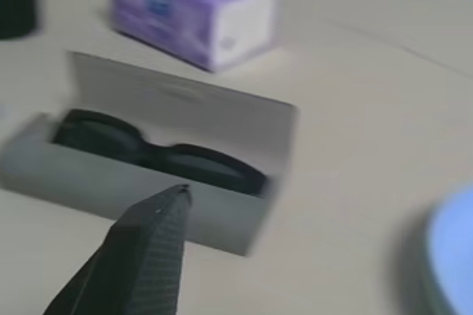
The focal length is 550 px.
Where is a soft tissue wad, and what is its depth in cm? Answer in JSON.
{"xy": [192, 2], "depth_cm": 45.3}
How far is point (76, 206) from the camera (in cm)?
31.4
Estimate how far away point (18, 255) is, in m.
0.286
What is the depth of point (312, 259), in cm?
31.8
